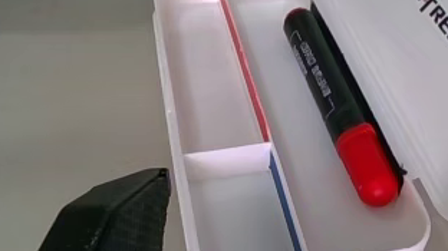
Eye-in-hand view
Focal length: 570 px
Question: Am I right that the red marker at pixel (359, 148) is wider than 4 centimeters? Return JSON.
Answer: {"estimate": false}

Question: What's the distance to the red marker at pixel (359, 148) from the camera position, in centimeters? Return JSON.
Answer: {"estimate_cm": 23.1}

